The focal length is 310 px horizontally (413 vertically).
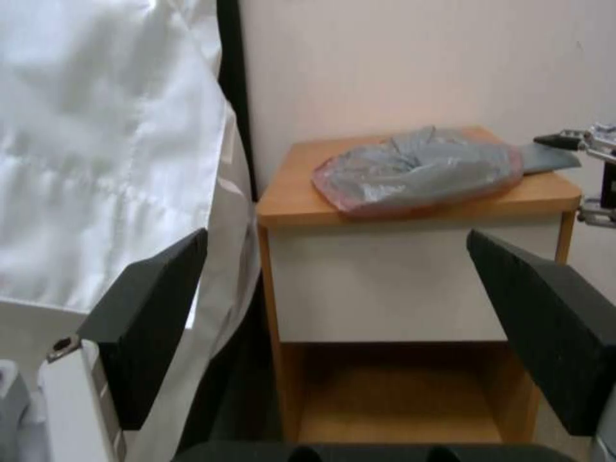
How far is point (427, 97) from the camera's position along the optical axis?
661 millimetres

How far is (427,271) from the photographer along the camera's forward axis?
16.15 inches

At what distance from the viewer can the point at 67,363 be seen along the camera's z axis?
0.214ft

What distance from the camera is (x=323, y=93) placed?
0.684 meters

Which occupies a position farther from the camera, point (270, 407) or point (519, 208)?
point (270, 407)

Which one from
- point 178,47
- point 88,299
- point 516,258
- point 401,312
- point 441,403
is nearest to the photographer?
point 516,258

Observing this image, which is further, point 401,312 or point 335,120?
point 335,120

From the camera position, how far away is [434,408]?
0.623 metres

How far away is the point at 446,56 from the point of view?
0.632 meters

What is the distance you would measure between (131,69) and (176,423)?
19.5 cm

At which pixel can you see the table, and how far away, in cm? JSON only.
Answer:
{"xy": [385, 282], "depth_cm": 42.3}

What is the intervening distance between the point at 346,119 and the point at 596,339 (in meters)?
0.657

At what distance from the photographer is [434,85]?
25.69 inches

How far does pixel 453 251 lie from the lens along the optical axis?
0.396 m

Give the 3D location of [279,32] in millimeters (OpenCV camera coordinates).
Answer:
(-63, -312, 656)

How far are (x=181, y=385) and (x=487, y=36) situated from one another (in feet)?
2.274

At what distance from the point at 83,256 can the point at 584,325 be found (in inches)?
7.21

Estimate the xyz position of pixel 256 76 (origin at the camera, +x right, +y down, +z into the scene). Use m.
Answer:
(-0.116, -0.255, 0.689)
